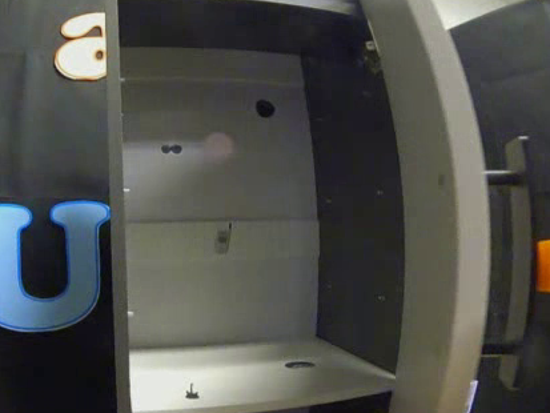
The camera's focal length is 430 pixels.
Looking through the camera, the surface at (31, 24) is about 85.3 centimeters away.
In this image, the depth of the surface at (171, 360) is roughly 61.7 centimeters.
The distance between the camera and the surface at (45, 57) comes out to 85.9 centimeters.
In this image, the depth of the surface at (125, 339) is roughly 40.4 centimeters.
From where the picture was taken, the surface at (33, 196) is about 78.5 centimeters away.
